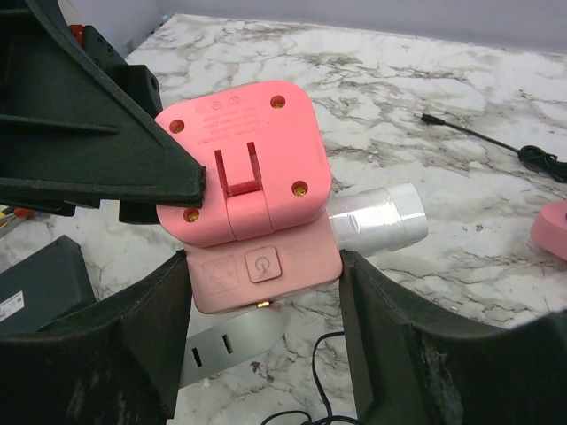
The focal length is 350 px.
the brighter pink plate at [239, 159] camera depth	13 cm.
the point at [508, 155] z distance from camera	37 cm.
the point at [438, 144] to the brighter pink plate at [239, 159] dist	34 cm.
measured distance the point at [532, 19] to the point at [88, 348]	58 cm.
range delta the point at [532, 19] minus the point at [488, 251]	12 cm.
range offset the point at [329, 292] behind the point at [88, 348]	26 cm.
